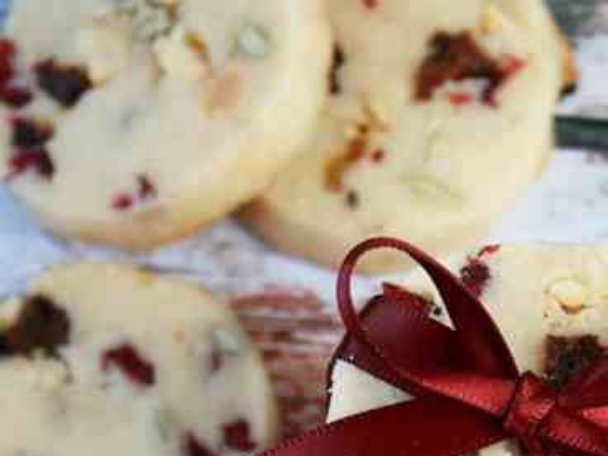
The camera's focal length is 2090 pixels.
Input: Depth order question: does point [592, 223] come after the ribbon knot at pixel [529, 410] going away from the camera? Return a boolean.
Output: True
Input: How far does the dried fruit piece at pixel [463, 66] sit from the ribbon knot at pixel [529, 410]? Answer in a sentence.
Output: distance from the ribbon knot at pixel [529, 410] to the dried fruit piece at pixel [463, 66] is roughly 8.2cm
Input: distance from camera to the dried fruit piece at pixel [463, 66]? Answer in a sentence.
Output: The camera sees the dried fruit piece at pixel [463, 66] at a depth of 33.5cm.
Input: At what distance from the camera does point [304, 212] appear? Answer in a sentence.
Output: The distance from the camera to point [304, 212] is 33.5cm.
